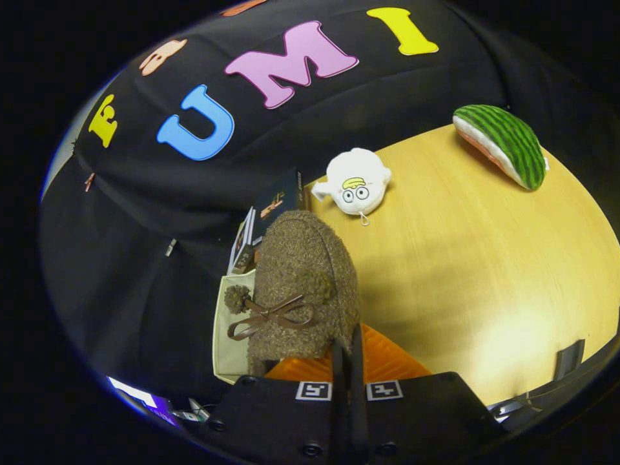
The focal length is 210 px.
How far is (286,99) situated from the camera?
57.5 cm

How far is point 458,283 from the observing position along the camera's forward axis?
0.923 feet

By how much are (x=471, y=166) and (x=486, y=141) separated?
0.117m

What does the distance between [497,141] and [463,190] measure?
155mm

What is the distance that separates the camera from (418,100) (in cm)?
53.5

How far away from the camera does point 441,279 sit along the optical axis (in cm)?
30.7

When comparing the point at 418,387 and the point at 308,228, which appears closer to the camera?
the point at 418,387

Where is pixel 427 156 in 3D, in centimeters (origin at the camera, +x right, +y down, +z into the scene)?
(30.9, -24.7, 48.3)

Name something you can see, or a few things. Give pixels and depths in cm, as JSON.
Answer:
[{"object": "brown fuzzy shoe", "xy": [302, 284], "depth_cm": 12.7}, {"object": "cream-coloured box wall", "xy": [225, 358], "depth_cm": 34.5}, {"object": "white plush toy", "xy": [356, 181], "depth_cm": 45.8}, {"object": "watermelon-slice plush", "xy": [502, 145], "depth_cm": 23.6}, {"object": "brown ribbon bow", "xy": [270, 316], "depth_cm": 11.9}]

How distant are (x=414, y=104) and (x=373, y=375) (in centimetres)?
83.5

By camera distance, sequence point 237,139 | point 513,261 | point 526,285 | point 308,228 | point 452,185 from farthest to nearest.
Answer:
point 237,139, point 452,185, point 513,261, point 526,285, point 308,228

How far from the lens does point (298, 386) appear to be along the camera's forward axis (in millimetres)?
64

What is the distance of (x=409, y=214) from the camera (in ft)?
1.402

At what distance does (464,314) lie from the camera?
0.246m

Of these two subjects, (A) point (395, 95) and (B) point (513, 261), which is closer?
(B) point (513, 261)

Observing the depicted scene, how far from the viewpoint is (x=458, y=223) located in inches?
13.22

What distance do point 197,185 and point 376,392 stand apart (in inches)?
39.48

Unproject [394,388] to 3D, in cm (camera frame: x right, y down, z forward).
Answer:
(2.9, 7.0, 5.6)
